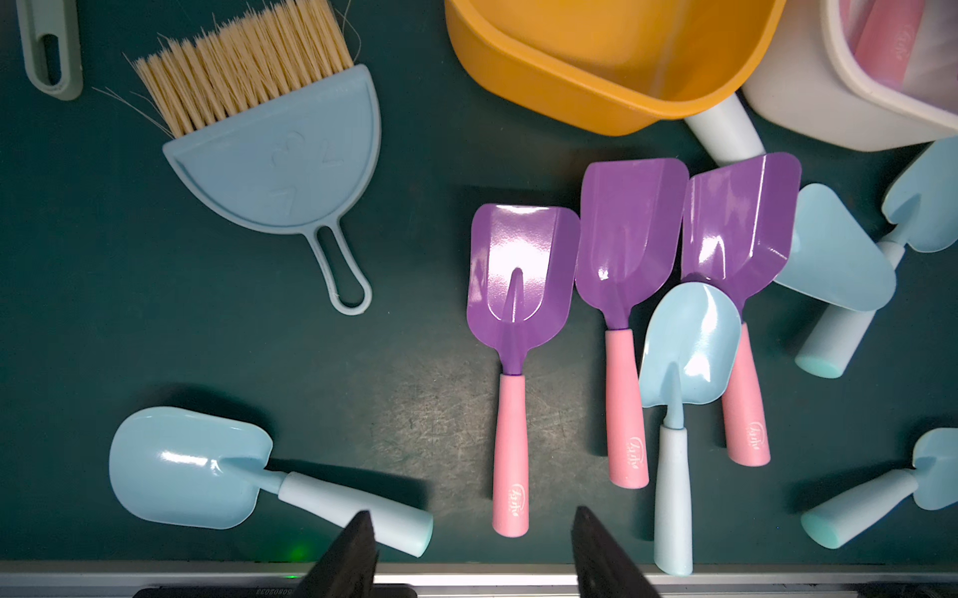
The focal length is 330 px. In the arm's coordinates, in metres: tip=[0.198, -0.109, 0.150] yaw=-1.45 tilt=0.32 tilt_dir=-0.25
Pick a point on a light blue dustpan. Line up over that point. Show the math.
Light blue dustpan: pixel (279, 166)
Where the gripper would land: (450, 359)
Gap right in the image ~ -0.098 m
Gap up in the image ~ 0.115 m
Image right, in the arm's axes = (cos(yaw), sin(yaw)) = (cos(-1.45), sin(-1.45)) = (0.121, -0.993)
Image up, in the arm's axes = (-sin(yaw), cos(yaw)) = (0.993, 0.121)
Move = gap right * image right + gap up * image up = -0.098 * (0.121, -0.993) + 0.115 * (0.993, 0.121) = (0.102, 0.111) m
New position = tip + move = (0.198, -0.109) + (0.102, 0.111) = (0.300, 0.002) m
Length of the move = sqrt(0.102**2 + 0.111**2) = 0.151 m
Already lined up (within 0.02 m)? 0.151 >= 0.02, so no
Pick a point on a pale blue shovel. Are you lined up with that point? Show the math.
Pale blue shovel: pixel (689, 342)
Where the gripper would land: (450, 359)
Gap right in the image ~ 0.167 m
Gap up in the image ~ 0.010 m
Image right, in the arm's axes = (cos(yaw), sin(yaw)) = (cos(-1.45), sin(-1.45)) = (0.121, -0.993)
Image up, in the arm's axes = (-sin(yaw), cos(yaw)) = (0.993, 0.121)
Move = gap right * image right + gap up * image up = 0.167 * (0.121, -0.993) + 0.010 * (0.993, 0.121) = (0.030, -0.165) m
New position = tip + move = (0.198, -0.109) + (0.030, -0.165) = (0.228, -0.274) m
Length of the move = sqrt(0.030**2 + (-0.165)**2) = 0.168 m
Lined up (within 0.02 m)? 0.168 >= 0.02, so no
